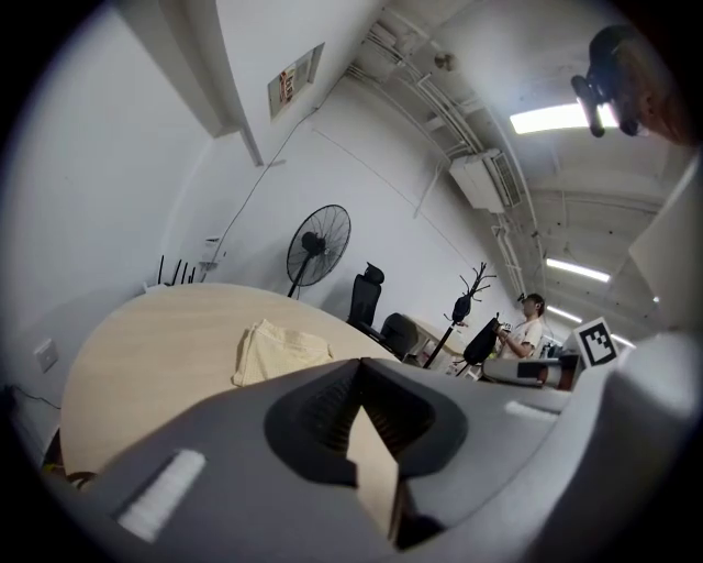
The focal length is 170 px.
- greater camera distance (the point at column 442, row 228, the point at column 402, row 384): the point at column 442, row 228
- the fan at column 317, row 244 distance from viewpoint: 1.39 m
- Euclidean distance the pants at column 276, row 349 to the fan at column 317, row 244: 1.13 m
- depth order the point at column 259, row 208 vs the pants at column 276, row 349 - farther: the point at column 259, row 208
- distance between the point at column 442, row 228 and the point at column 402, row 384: 2.76 m
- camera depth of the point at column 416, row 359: 2.94 m
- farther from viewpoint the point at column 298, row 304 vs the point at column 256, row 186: the point at column 256, row 186
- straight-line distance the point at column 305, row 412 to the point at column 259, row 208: 1.80 m
